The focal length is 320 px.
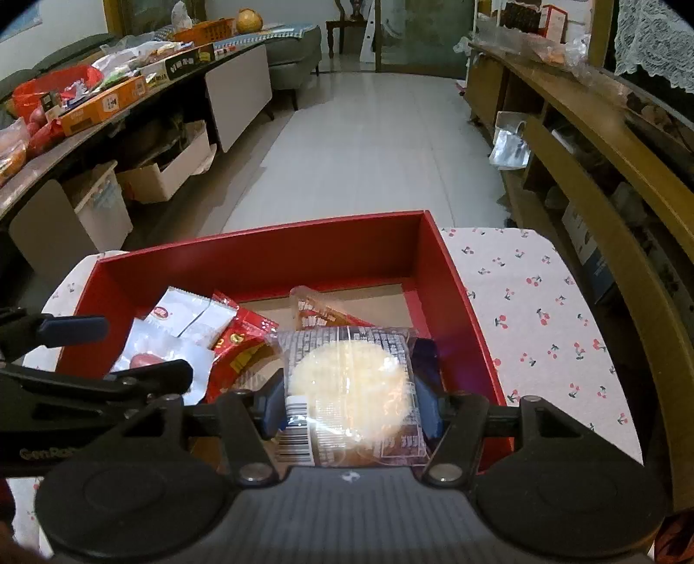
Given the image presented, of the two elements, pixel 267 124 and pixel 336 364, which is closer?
pixel 336 364

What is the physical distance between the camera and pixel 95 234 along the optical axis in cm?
44.3

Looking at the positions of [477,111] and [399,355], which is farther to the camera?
[477,111]

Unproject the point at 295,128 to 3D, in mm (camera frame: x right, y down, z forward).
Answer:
(-229, -727, 1202)

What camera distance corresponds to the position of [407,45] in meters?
1.81

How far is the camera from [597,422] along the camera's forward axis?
191mm

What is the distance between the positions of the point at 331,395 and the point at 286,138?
123.3 centimetres

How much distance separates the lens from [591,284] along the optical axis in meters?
0.45

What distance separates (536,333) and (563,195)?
521 millimetres

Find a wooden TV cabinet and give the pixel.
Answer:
(607, 143)

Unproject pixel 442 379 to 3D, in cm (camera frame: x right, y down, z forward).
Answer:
(6.6, 5.5, 22.0)

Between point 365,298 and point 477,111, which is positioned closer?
point 365,298

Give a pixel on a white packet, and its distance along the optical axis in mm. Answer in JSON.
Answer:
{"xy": [187, 313], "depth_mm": 222}

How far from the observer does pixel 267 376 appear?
22.8cm

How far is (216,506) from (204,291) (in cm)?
23.5

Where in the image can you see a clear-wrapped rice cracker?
[347, 391]

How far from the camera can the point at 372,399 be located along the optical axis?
13.2 cm

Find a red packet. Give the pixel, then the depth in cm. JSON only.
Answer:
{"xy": [243, 339], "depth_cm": 21.9}

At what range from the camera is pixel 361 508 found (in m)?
0.05

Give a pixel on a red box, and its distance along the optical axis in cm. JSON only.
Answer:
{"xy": [260, 260], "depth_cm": 24.1}

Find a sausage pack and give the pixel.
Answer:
(148, 360)

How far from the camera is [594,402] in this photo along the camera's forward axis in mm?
202

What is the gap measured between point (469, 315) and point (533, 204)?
1.977 ft
